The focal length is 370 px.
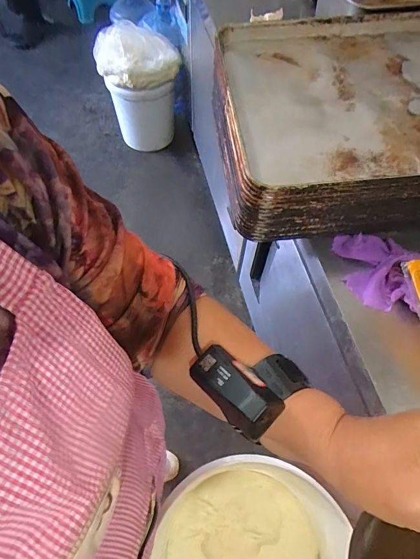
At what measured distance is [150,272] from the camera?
303 mm

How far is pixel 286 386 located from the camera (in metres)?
0.280

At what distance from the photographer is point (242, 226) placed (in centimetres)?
60.7

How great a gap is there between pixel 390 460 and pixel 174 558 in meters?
0.603

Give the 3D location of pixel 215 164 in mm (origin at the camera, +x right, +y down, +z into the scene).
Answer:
(22, -467, 1480)

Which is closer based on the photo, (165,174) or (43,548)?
(43,548)

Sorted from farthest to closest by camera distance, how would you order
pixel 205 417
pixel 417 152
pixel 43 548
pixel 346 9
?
pixel 205 417
pixel 346 9
pixel 417 152
pixel 43 548

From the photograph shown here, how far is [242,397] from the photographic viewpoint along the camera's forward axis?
240 millimetres

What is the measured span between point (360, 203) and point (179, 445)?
1.008 m

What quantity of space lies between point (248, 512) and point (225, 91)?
0.749 m

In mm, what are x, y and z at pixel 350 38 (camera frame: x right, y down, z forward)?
(275, -472, 714)

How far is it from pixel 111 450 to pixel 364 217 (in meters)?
0.516

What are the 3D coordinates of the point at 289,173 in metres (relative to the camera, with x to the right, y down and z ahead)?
(0.123, -0.165, 0.569)

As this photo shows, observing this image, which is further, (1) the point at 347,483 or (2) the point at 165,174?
(2) the point at 165,174

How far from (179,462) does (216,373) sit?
105.0 centimetres

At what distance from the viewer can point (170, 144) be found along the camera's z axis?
1.712 m

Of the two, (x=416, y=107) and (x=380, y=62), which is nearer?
(x=416, y=107)

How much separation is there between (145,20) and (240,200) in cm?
143.9

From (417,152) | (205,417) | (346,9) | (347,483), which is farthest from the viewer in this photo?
(205,417)

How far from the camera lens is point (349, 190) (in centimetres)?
52.3

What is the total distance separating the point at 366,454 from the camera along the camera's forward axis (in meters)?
0.232

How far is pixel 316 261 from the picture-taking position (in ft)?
2.118

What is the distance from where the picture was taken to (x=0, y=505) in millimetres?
170
